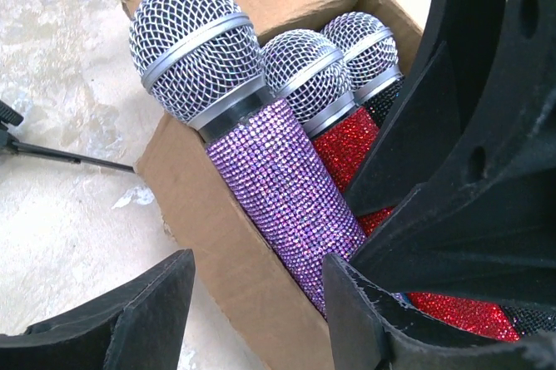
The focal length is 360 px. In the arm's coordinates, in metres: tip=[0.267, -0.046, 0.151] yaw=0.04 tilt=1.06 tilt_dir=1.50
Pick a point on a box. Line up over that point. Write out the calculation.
Box: pixel (272, 315)
Spot straight below the gripper: (253, 261)
Gap right in the image: about 0.012 m
Gap up in the image: about -0.025 m
Image right, in the arm's axes = (cos(yaw), sin(yaw)) = (cos(0.04), sin(0.04)) = (0.999, 0.040)
Image up, in the arm's axes = (-sin(yaw), cos(yaw)) = (-0.040, 0.999)
Move = gap right * image right + gap up * image up = 0.012 * (0.999, 0.040) + (-0.025) * (-0.040, 0.999) = (0.013, -0.024) m
Goal = tip + move = (0.267, -0.046) + (0.013, -0.024) = (0.280, -0.070) m
Distance to move = sqrt(0.013^2 + (-0.024)^2) = 0.027 m
Lined up already (within 0.02 m)? 0.027 >= 0.02, so no
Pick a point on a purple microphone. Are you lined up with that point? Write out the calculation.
Purple microphone: pixel (196, 51)
Spot straight below the gripper: (253, 261)
Gap right in the image: about -0.029 m
Gap up in the image: about 0.072 m
Image right, in the arm's axes = (cos(yaw), sin(yaw)) = (cos(0.04), sin(0.04)) = (0.999, 0.040)
Image up, in the arm's axes = (-sin(yaw), cos(yaw)) = (-0.040, 0.999)
Move = gap right * image right + gap up * image up = -0.029 * (0.999, 0.040) + 0.072 * (-0.040, 0.999) = (-0.032, 0.071) m
Goal = tip + move = (0.267, -0.046) + (-0.032, 0.071) = (0.235, 0.025) m
Distance to move = sqrt((-0.032)^2 + 0.071^2) = 0.078 m
Lined up (within 0.02 m)? 0.078 >= 0.02, so no
